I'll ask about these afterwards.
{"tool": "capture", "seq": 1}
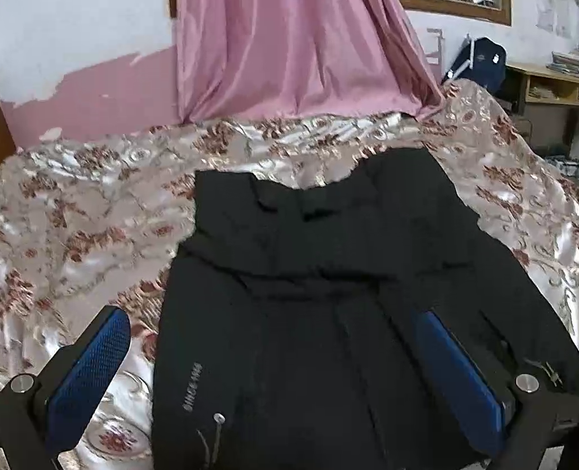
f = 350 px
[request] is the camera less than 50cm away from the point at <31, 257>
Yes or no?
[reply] no
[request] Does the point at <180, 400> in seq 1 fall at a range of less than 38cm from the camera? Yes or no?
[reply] yes
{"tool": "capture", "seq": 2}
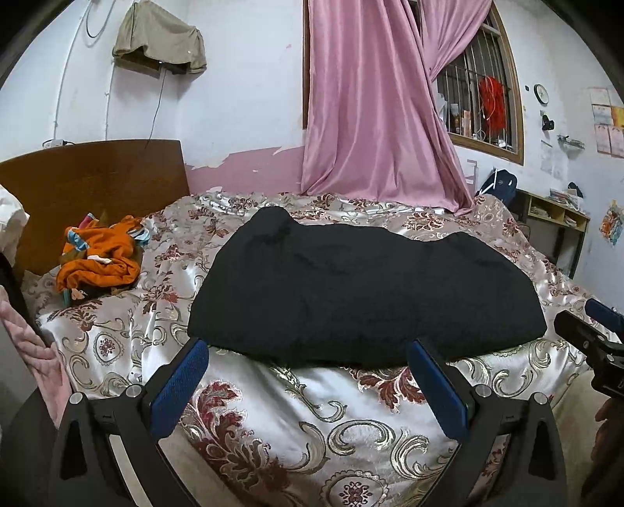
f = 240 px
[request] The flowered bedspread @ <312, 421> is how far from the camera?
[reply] approximately 23.1cm
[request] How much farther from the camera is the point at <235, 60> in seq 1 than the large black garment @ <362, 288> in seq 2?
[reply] 93.2cm
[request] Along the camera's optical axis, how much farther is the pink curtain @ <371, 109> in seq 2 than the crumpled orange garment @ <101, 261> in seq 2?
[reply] approximately 70.6cm
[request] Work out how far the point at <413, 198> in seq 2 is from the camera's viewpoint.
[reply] approximately 133.2cm
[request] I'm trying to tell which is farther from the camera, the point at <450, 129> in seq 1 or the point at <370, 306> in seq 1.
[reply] the point at <450, 129> in seq 1
